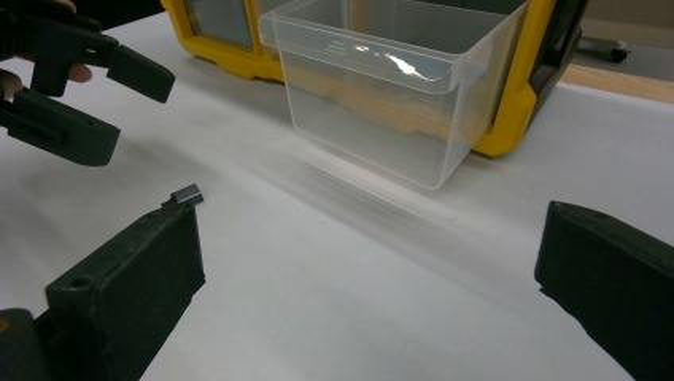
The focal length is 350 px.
Question: How long would a straight line from the surface at x=355, y=150 to the surface at x=236, y=277 be in cm?
Answer: 10.3 cm.

Question: How long would a straight line from the surface at x=69, y=243 to the surface at x=239, y=148 be in cm?
Answer: 12.8 cm.

Question: How long would a straight line from the surface at x=75, y=37 to the surface at x=652, y=119 be in cm?
Answer: 41.4 cm.

Question: For the surface at x=236, y=277 and the surface at x=355, y=150, which is farther from the camera?
Answer: The surface at x=355, y=150.

Question: Is the surface at x=75, y=37 set back farther from the camera than the surface at x=652, y=119? Write 1 for yes and 0 for no.
Answer: 0

